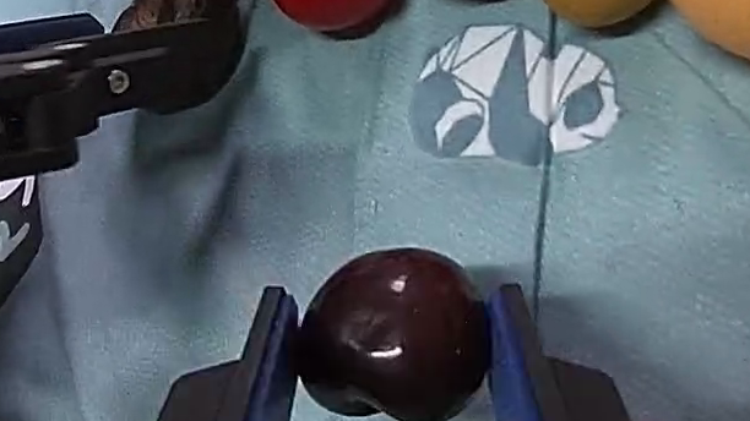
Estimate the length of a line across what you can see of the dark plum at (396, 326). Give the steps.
True span ≈ 2.6 cm
Endpoints: (383, 414), (408, 247)
Span in the image = sqrt((408 - 383)^2 + (414 - 247)^2) = 169 px
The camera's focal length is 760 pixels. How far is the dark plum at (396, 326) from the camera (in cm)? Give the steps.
Depth = focal length * true span / span in the image = 760 * 2.6 / 169 = 11.7 cm
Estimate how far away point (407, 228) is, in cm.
16.0
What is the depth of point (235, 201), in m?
0.188
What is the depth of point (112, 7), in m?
0.253
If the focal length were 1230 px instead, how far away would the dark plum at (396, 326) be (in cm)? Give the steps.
Depth = focal length * true span / span in the image = 1230 * 2.6 / 169 = 18.9 cm
